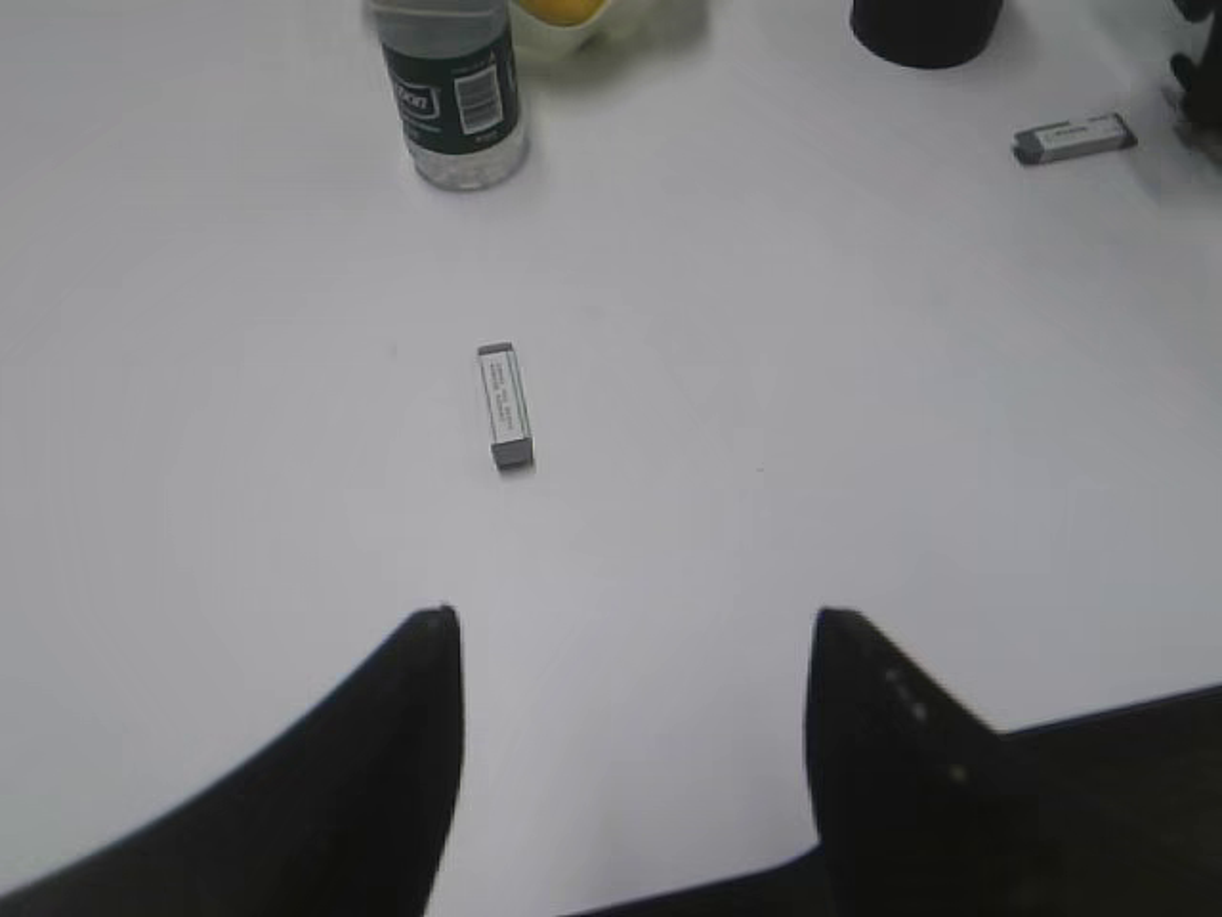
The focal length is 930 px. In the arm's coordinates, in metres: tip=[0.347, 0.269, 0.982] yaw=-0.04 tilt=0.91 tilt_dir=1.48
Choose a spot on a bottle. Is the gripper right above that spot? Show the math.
Bottle: pixel (447, 48)
Going straight down, the gripper lands at: (580, 873)
Offset right in the image ≈ -0.065 m
Offset up in the image ≈ 0.301 m
Image right, in the arm's axes = (cos(yaw), sin(yaw)) = (cos(-0.04), sin(-0.04)) = (0.999, -0.040)
Image up, in the arm's axes = (-sin(yaw), cos(yaw)) = (0.040, 0.999)
Move = offset right * image right + offset up * image up = -0.065 * (0.999, -0.040) + 0.301 * (0.040, 0.999) = (-0.053, 0.303) m
Target = tip + move = (0.347, 0.269) + (-0.053, 0.303) = (0.294, 0.572) m
Distance to move = sqrt((-0.053)^2 + 0.303^2) = 0.308 m
Lined up (within 0.02 m)? 0.308 >= 0.02, so no
